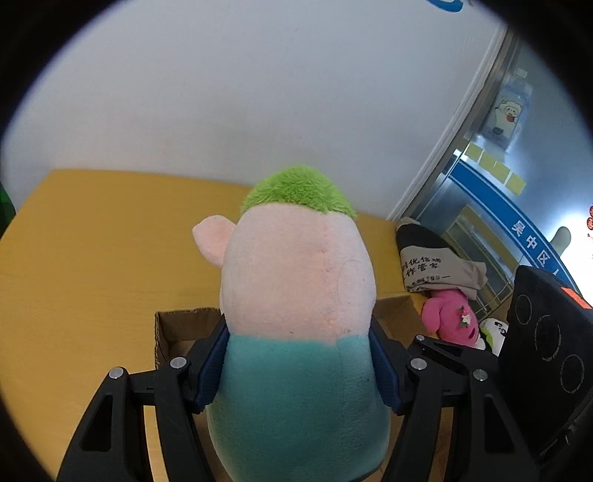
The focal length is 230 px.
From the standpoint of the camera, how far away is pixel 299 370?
8.3 centimetres

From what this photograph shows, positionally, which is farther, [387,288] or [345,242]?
[387,288]

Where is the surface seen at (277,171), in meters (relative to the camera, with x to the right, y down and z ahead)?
(-0.059, -0.240, 0.608)

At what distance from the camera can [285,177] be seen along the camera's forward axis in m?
0.117

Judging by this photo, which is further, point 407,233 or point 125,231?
point 407,233

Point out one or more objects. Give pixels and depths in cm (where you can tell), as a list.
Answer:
- plush pig (296,296): 9.4 cm
- yellow wooden table (81,267)
- open cardboard box (178,326): 23.8 cm
- folded grey cloth (433,267): 62.7 cm
- pink plush (450,319): 50.1 cm

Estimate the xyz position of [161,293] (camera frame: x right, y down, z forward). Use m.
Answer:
(-0.205, 0.056, 0.294)

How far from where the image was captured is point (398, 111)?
0.542 metres

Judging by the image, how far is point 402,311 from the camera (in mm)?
419

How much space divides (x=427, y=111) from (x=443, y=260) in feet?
1.665

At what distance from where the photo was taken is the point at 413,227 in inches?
32.79

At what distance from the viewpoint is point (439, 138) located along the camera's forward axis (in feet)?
2.115

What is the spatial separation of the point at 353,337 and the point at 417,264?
68.5cm

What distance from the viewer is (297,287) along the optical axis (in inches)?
3.77

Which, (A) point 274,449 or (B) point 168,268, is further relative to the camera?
(B) point 168,268

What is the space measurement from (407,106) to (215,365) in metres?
0.776

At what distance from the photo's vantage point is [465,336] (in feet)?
1.459

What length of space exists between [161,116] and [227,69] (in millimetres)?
187
